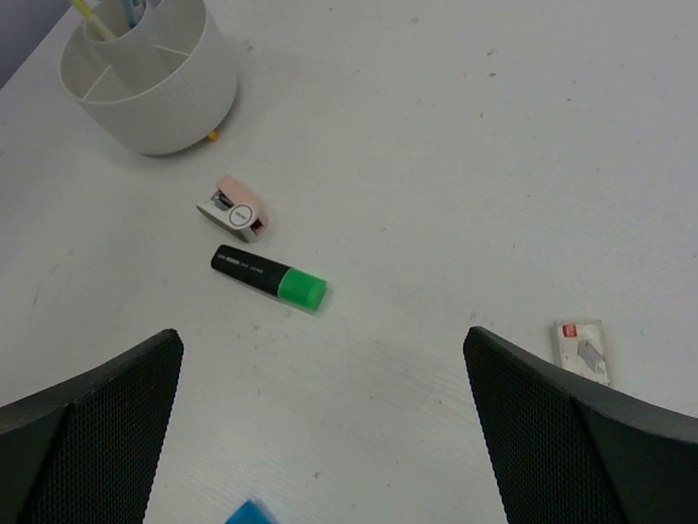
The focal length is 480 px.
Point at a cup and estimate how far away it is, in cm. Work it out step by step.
Pixel: (152, 76)
Edges: (67, 42), (236, 89)
Size in the image = √((236 - 67)² + (89 - 42)²) = 175 px
Actual size ≈ 16.3 cm
Depth = focal length × actual size / size in the image = 480 × 16.3 / 175 = 44.7 cm
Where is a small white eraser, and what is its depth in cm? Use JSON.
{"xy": [582, 347], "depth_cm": 31.5}
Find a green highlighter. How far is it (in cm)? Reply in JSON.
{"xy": [271, 277], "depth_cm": 38.9}
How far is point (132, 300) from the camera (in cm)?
43.1
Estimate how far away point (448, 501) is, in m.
0.312
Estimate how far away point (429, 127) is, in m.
0.431
